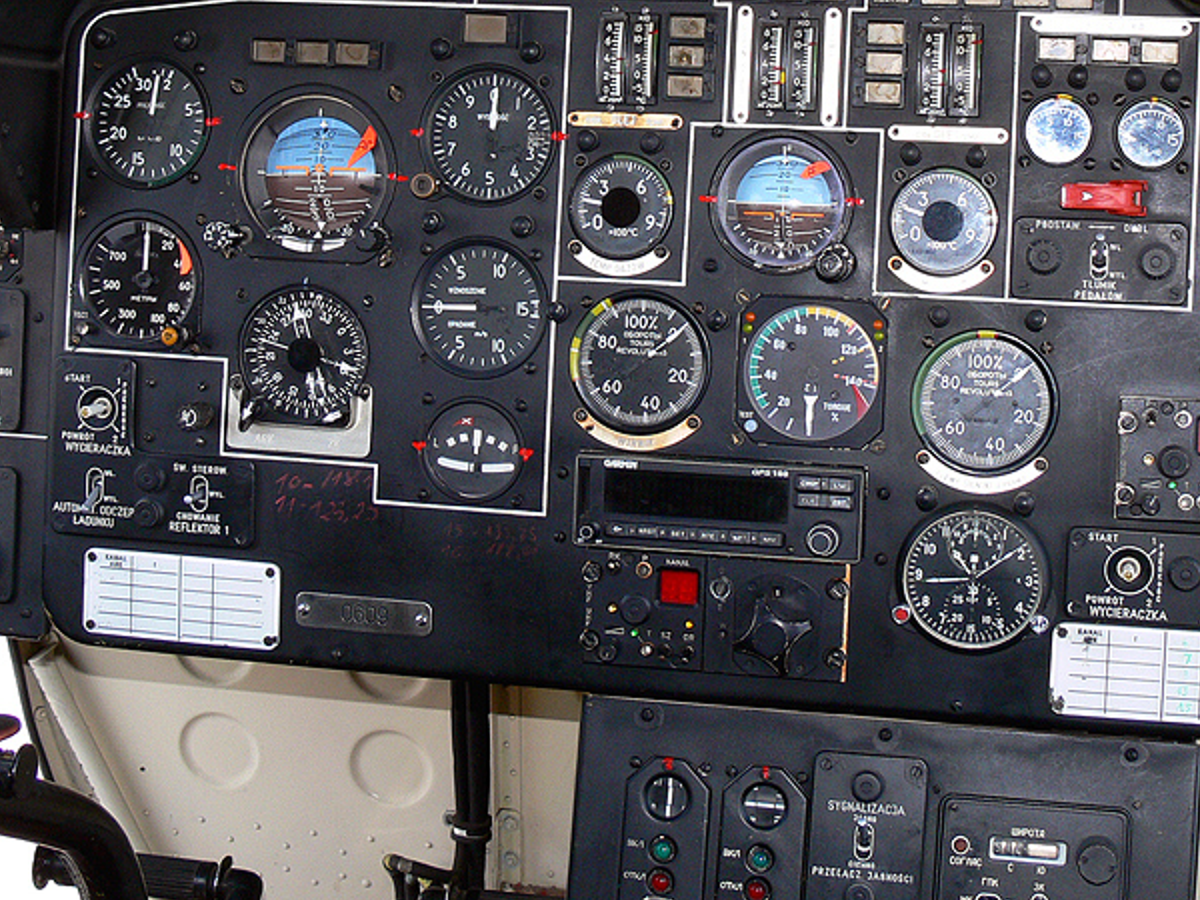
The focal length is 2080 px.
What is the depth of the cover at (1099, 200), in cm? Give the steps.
Edges: (1061, 198), (1145, 198)
Physical size ≈ 4.5 cm
Apparent size = 1145 − 1061 = 84 px
Distance from the camera = focal length × physical size ÷ apparent size = 2080 × 4.5 ÷ 84 = 111.4 cm
